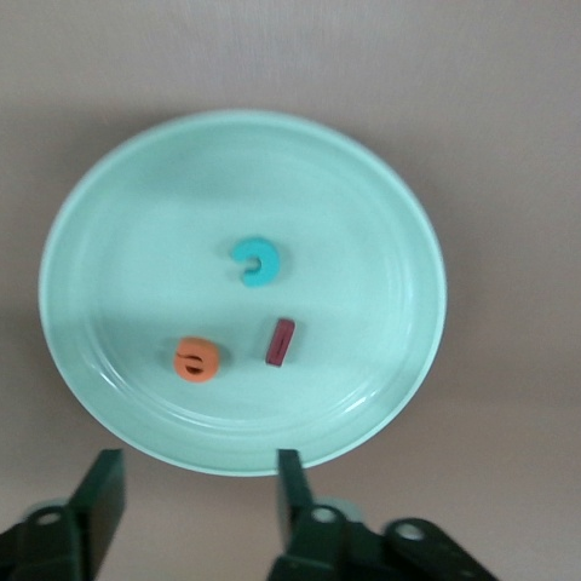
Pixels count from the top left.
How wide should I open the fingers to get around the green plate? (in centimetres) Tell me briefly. About 19.5 centimetres.
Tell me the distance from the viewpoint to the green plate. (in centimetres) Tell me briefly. It's about 24.5 centimetres away.
